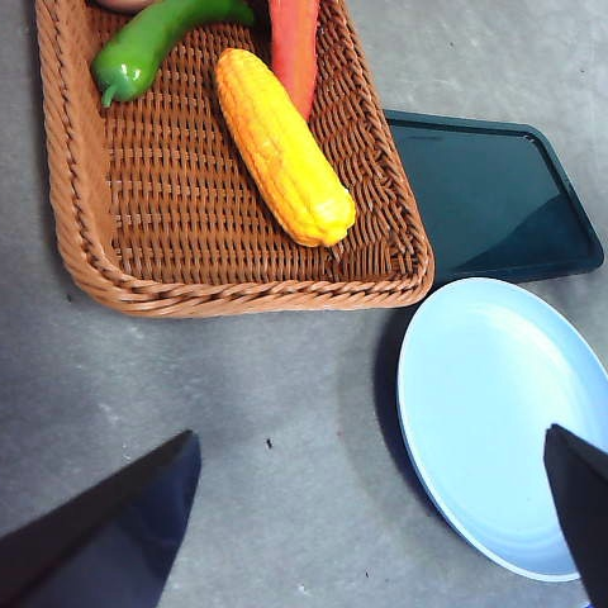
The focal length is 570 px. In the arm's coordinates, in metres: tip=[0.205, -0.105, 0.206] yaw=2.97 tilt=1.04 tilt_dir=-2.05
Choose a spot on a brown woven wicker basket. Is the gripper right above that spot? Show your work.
Brown woven wicker basket: at (80, 189)
Going straight down, the gripper lands at: (184, 583)
Offset right in the picture: about -0.087 m
Offset up in the picture: about 0.137 m
Picture right, in the arm's axes = (cos(yaw), sin(yaw)) = (cos(2.97), sin(2.97)) = (-0.985, 0.171)
Picture up, in the arm's axes = (-sin(yaw), cos(yaw)) = (-0.171, -0.985)
Move = offset right * picture right + offset up * picture up = -0.087 * (-0.985, 0.171) + 0.137 * (-0.171, -0.985) = (0.062, -0.150) m
Goal = tip + move = (0.205, -0.105) + (0.062, -0.150) = (0.267, -0.255) m
Length of the move = sqrt(0.062^2 + (-0.150)^2) = 0.162 m
Lined up (within 0.02 m)? 0.162 >= 0.02, so no
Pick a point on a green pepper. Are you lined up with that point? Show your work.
Green pepper: at (150, 44)
Going straight down, the gripper lands at: (184, 583)
Offset right in the picture: about -0.083 m
Offset up in the picture: about 0.270 m
Picture right, in the arm's axes = (cos(yaw), sin(yaw)) = (cos(2.97), sin(2.97)) = (-0.985, 0.171)
Picture up, in the arm's axes = (-sin(yaw), cos(yaw)) = (-0.171, -0.985)
Move = offset right * picture right + offset up * picture up = -0.083 * (-0.985, 0.171) + 0.270 * (-0.171, -0.985) = (0.036, -0.280) m
Goal = tip + move = (0.205, -0.105) + (0.036, -0.280) = (0.241, -0.385) m
Length of the move = sqrt(0.036^2 + (-0.280)^2) = 0.282 m
Lined up (within 0.02 m)? 0.282 >= 0.02, so no
